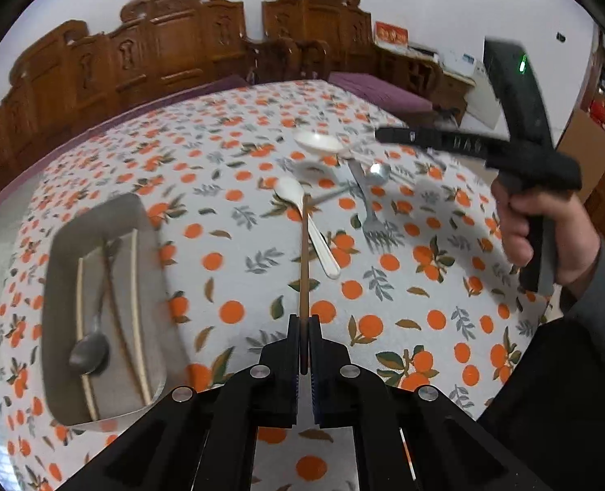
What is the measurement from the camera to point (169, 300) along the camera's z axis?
19.9 centimetres

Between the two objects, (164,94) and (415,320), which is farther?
(164,94)

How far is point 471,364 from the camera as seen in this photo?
174 mm

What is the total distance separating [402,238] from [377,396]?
228 mm

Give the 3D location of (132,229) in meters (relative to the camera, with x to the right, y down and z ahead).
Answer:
(-0.194, -0.022, 0.240)

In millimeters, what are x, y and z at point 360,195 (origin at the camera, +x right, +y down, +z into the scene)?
(72, -62, 303)

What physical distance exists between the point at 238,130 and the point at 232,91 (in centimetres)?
28.3

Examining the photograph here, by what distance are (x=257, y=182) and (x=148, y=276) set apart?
0.171 m

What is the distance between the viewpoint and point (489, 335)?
191mm

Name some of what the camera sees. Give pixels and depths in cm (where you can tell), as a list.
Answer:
- metal box (56, 268)
- steel spoon (378, 172): 31.7 cm
- brown chopstick (304, 260)
- fork (368, 211): 28.3 cm
- white spoon (289, 191): 28.0 cm

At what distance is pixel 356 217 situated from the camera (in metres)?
0.278

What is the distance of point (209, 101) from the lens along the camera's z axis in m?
0.513

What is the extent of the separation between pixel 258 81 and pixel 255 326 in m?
1.067

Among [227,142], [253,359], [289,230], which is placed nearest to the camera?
[253,359]

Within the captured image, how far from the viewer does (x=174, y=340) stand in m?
0.167

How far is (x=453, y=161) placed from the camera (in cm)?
40.5

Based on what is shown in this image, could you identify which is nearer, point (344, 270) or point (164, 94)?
point (344, 270)

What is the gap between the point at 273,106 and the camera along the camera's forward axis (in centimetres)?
48.6
